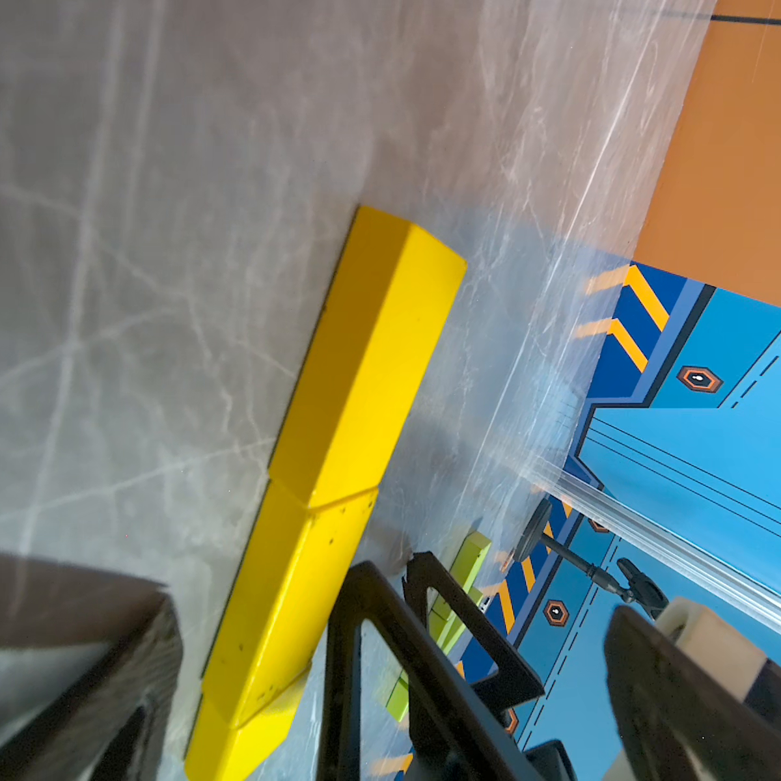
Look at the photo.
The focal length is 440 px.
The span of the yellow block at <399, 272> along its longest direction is 5.9 centimetres.
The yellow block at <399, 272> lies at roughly 8.5 centimetres from the camera.
